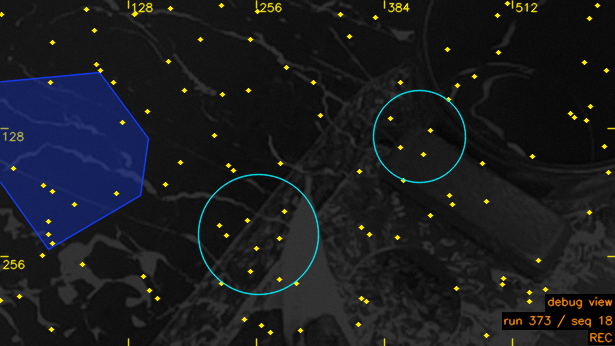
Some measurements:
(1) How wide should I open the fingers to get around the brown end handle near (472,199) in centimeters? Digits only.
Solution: 2.1
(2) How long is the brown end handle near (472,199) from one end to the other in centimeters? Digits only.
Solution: 5.9
